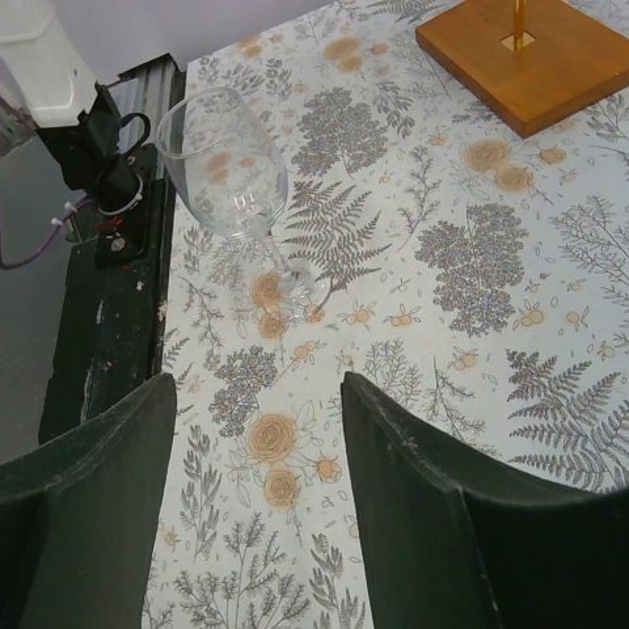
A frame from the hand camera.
From the tips of the fingers, how far is it to the patterned cloth at <505, 267>?
A: 23.4 inches B: 13.2 inches C: 7.5 inches
B
